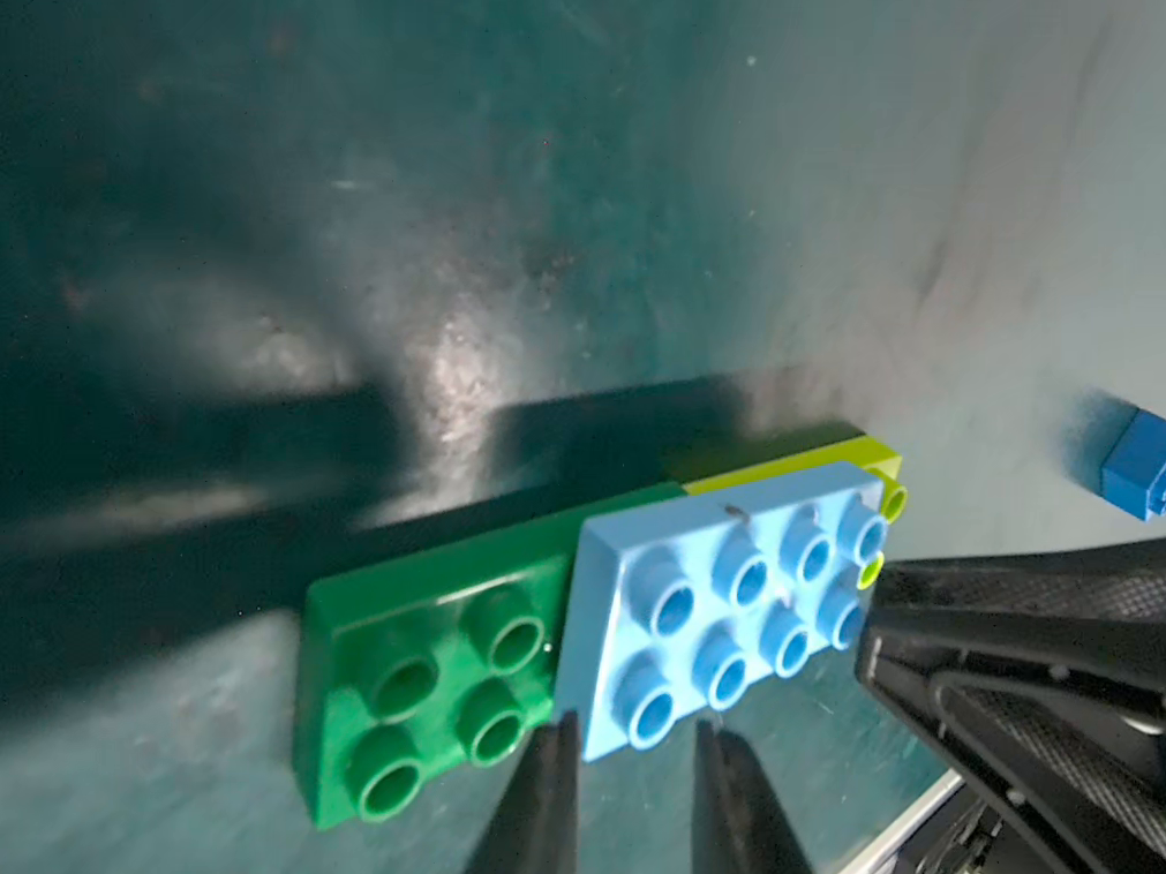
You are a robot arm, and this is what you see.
Question: Scanning the image right to left, which of the dark green rectangular plastic brick at [428, 635] or the light blue brick at [712, 582] would the arm reach last?
Answer: the dark green rectangular plastic brick

Question: From the camera's view, can you rule out the dark green rectangular plastic brick at [428, 635] being to the right of the light blue brick at [712, 582]?
Answer: yes

